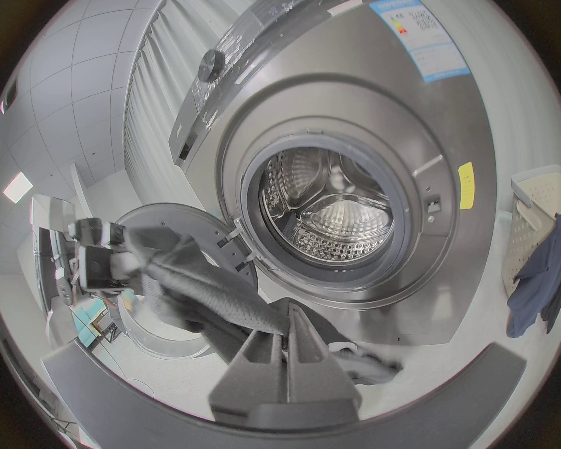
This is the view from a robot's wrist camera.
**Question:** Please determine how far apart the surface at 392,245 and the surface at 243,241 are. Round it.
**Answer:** Around 34cm.

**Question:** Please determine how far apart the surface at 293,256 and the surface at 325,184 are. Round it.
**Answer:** Around 27cm.

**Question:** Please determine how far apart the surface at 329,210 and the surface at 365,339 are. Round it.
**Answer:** Around 46cm.

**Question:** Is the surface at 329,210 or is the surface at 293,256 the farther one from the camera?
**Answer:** The surface at 329,210.

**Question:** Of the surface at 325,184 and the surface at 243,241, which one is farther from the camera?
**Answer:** The surface at 325,184.

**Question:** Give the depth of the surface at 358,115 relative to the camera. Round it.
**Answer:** Around 14cm.

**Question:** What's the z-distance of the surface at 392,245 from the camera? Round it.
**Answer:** Around 20cm.

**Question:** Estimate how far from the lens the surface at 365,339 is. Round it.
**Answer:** Around 37cm.

